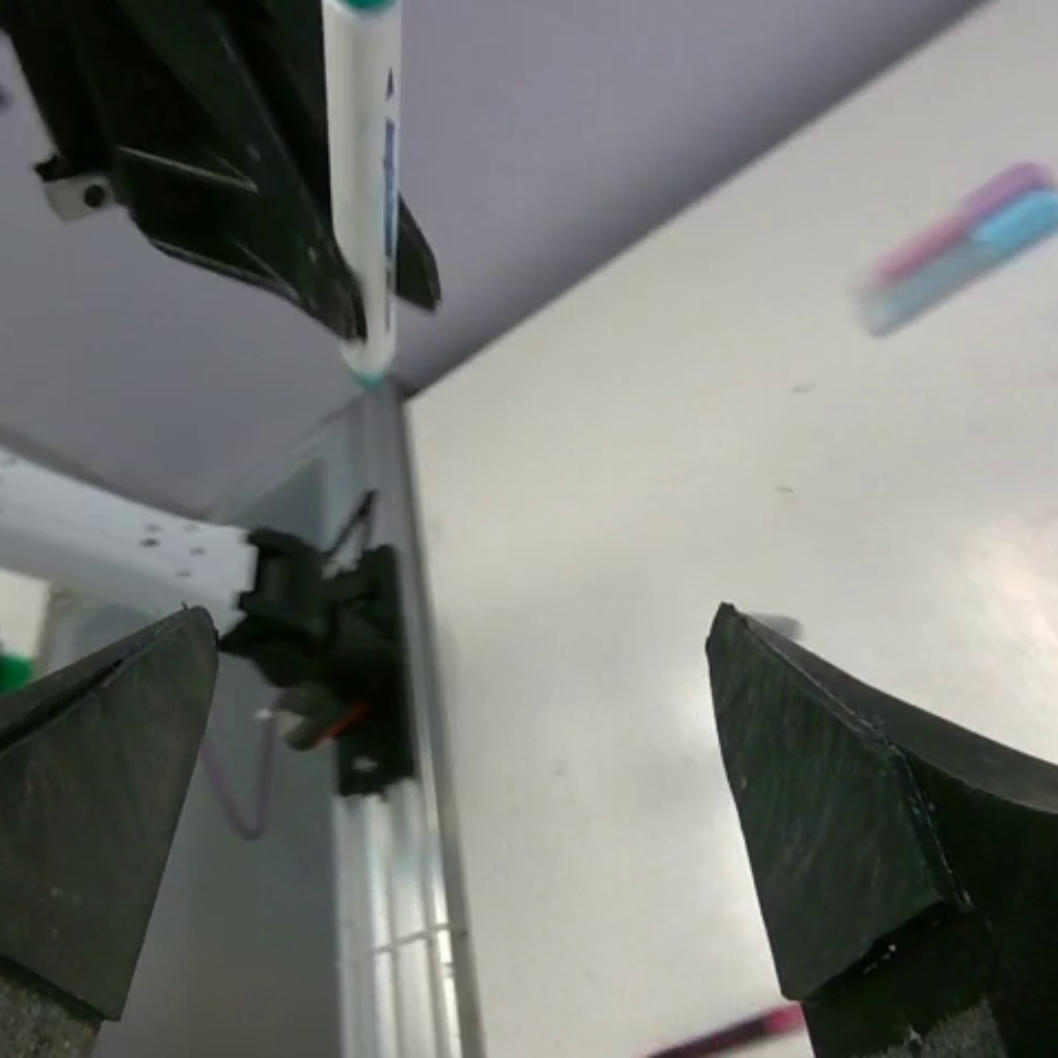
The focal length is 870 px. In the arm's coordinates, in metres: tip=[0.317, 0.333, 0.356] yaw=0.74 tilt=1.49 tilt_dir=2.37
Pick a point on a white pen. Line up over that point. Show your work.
White pen: at (362, 31)
Where the gripper would land: (929, 922)
Gap right in the picture ≈ 0.026 m (measured parallel to the ground, though from here the point appears left of the landing spot)
Gap up in the picture ≈ 0.073 m
Picture right, in the arm's axes = (cos(yaw), sin(yaw)) = (cos(0.74), sin(0.74)) = (0.738, 0.674)
Picture up, in the arm's axes = (-sin(yaw), cos(yaw)) = (-0.674, 0.738)
Move = gap right × picture right + gap up × picture up = 0.026 × (0.738, 0.674) + 0.073 × (-0.674, 0.738) = (-0.030, 0.071) m
New position = tip + move = (0.317, 0.333) + (-0.030, 0.071) = (0.287, 0.404) m
Distance to move = √((-0.030)² + 0.071²) = 0.077 m
Lined up to begin with (within 0.02 m)? 0.077 ≥ 0.02, so no
